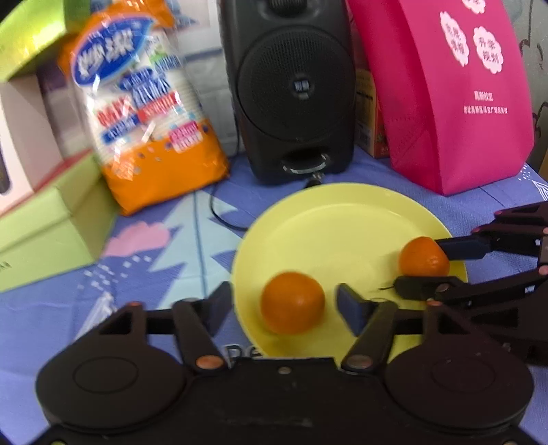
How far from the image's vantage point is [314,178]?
0.276 m

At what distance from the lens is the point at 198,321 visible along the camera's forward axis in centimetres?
8.3

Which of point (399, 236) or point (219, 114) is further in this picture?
point (219, 114)

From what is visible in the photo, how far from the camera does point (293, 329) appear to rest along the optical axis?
147 mm

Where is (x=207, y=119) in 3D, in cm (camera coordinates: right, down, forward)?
(-8.9, -12.5, 27.4)

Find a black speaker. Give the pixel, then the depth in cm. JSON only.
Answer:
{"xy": [291, 86], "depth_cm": 21.5}

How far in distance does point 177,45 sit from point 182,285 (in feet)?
0.906

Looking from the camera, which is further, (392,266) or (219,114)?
(219,114)

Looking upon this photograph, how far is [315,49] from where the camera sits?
196 millimetres

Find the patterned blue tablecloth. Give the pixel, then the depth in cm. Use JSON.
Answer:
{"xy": [171, 240], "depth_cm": 24.0}

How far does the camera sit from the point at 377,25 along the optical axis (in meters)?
0.188

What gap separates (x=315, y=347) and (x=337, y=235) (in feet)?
0.341

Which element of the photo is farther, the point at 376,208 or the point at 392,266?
the point at 376,208

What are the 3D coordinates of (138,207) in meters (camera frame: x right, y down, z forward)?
(-0.167, -0.021, 0.262)

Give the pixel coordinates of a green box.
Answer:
(51, 236)

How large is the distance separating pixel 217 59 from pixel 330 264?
29.5 centimetres

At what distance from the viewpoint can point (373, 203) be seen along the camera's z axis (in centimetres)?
23.7

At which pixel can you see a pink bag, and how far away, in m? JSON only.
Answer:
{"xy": [456, 96], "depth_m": 0.201}

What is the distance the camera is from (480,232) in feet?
0.478

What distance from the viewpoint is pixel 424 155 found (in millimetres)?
220

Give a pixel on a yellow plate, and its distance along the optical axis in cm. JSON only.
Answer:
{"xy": [329, 212], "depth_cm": 24.2}

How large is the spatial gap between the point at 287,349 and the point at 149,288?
13.3 cm
